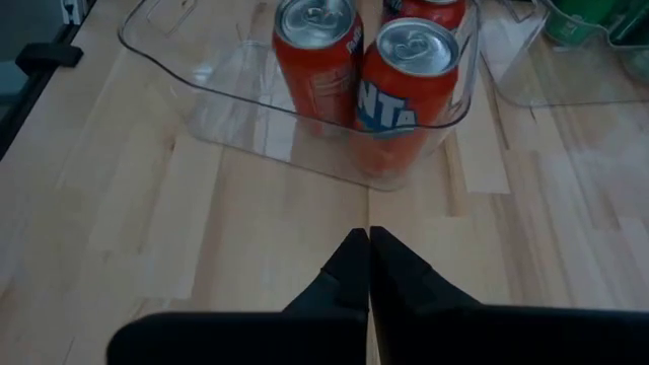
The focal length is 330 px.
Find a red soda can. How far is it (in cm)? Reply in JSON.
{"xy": [411, 60], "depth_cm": 21.0}
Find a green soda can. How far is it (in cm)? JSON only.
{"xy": [569, 33], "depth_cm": 39.4}
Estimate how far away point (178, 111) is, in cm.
33.9
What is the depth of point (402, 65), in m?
0.208
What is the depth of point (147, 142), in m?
0.318
